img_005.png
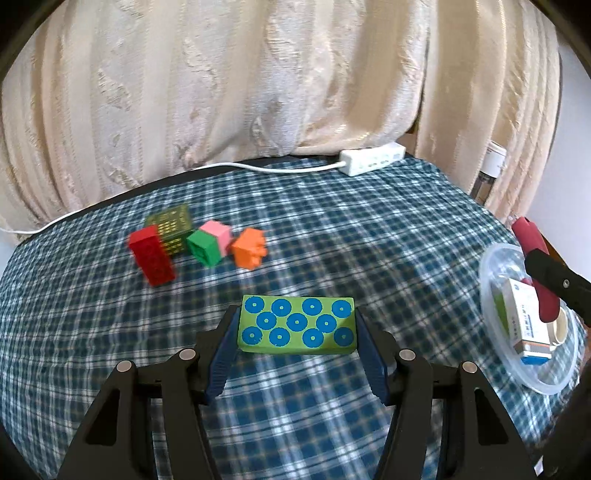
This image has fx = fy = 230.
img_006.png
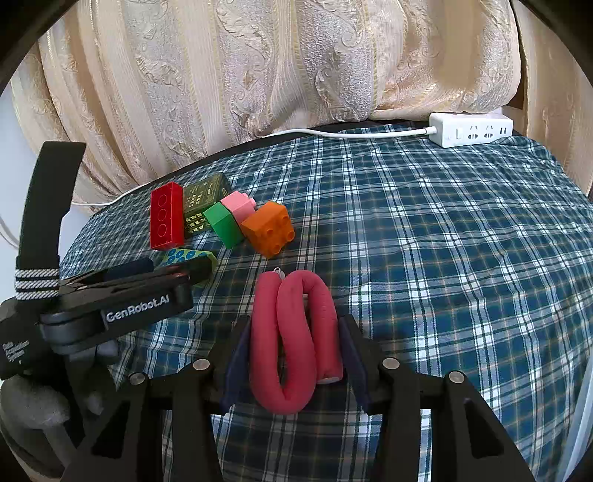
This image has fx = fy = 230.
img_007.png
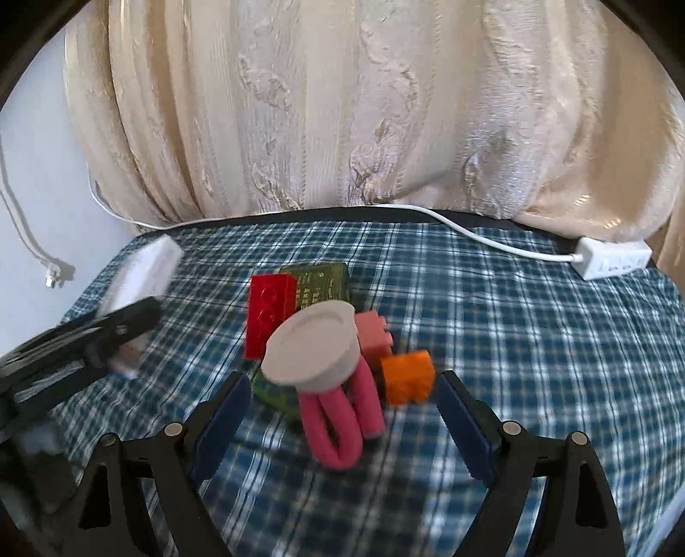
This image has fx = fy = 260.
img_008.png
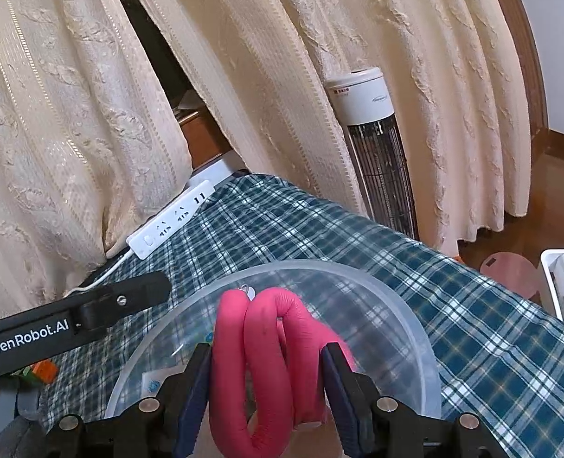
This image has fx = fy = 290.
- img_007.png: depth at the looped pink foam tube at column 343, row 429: 14.2 centimetres
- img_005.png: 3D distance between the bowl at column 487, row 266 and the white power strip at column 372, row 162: 29.8 centimetres
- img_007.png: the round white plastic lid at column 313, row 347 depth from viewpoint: 14.8 centimetres
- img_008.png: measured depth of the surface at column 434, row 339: 14.7 centimetres
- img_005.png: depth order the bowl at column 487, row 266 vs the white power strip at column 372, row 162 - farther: the white power strip
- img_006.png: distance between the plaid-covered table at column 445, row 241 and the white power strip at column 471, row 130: 22.6 centimetres
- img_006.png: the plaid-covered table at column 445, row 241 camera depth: 14.6 centimetres
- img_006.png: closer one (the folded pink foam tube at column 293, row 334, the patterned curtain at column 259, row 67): the folded pink foam tube
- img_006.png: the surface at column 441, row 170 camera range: 20.2 centimetres
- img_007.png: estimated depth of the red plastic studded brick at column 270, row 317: 18.7 centimetres
